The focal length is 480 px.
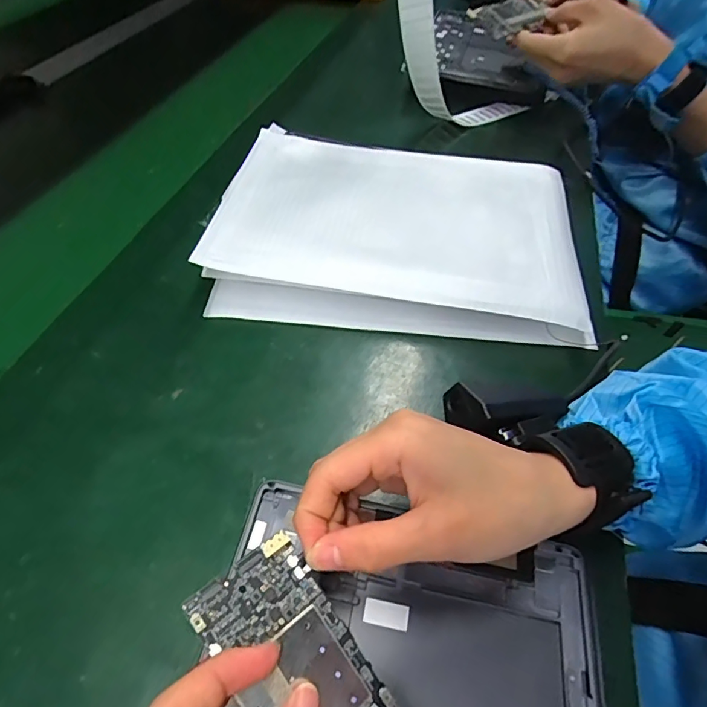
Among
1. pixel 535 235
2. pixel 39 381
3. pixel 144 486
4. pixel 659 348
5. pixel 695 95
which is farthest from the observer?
pixel 659 348

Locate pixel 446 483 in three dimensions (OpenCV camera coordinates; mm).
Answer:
(37, 52, 190)

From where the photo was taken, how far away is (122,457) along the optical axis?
0.28 metres

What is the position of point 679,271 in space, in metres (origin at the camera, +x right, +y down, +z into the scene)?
(0.425, -0.108, 0.624)

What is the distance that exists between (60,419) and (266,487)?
14.6 centimetres

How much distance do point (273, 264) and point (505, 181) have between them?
0.756ft

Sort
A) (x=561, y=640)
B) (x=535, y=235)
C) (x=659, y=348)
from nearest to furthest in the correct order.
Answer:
1. (x=561, y=640)
2. (x=535, y=235)
3. (x=659, y=348)

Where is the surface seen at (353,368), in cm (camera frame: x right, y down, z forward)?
(0.0, 1.1, 33.2)

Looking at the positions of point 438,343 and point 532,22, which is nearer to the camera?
point 438,343

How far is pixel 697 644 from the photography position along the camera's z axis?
30.2 cm

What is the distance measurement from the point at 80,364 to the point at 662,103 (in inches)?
22.55

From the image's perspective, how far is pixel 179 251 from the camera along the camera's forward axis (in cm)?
39.2

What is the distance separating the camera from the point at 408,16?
46.4 centimetres

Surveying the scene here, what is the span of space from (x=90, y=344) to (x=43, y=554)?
139 mm

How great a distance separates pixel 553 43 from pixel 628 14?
0.249ft

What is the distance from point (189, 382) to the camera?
1.047 feet

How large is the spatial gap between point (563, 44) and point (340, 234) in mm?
302

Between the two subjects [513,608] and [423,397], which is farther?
[423,397]

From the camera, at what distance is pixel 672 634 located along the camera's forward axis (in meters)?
0.31

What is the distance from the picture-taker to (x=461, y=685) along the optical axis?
215mm

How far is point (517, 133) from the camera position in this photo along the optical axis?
574 millimetres

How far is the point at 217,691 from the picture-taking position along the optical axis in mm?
155

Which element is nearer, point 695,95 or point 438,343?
point 438,343
